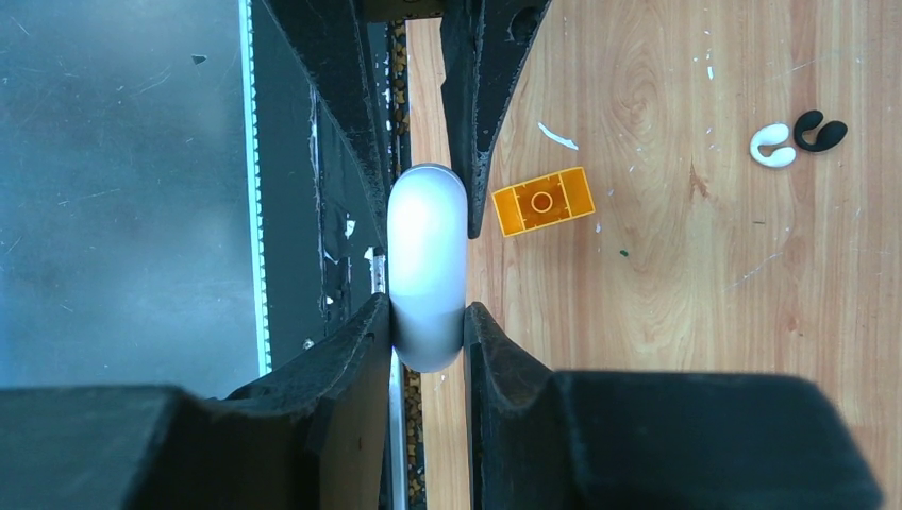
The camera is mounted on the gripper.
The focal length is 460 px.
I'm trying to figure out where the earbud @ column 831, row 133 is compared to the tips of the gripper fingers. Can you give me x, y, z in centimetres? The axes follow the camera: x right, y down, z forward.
(24.4, -9.2, 13.0)
